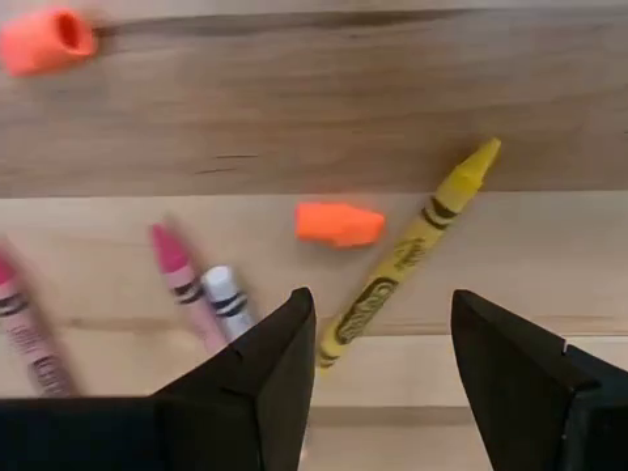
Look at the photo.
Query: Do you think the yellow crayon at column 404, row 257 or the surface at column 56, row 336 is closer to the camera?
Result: yellow crayon at column 404, row 257
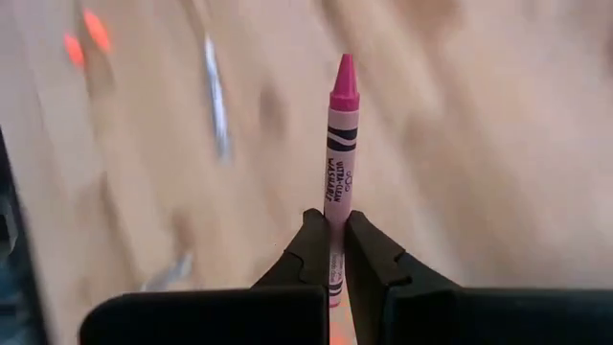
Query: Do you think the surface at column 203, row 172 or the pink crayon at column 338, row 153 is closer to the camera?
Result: pink crayon at column 338, row 153
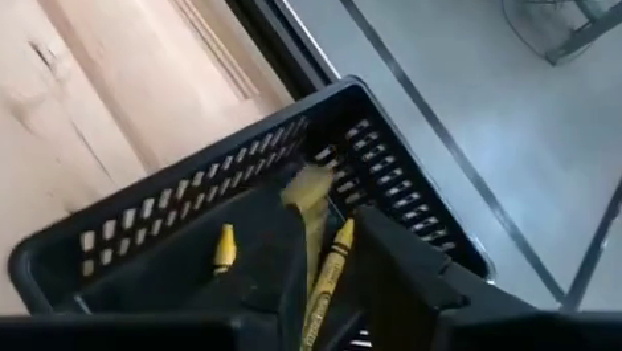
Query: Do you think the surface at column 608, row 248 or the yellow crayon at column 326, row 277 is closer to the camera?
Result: yellow crayon at column 326, row 277
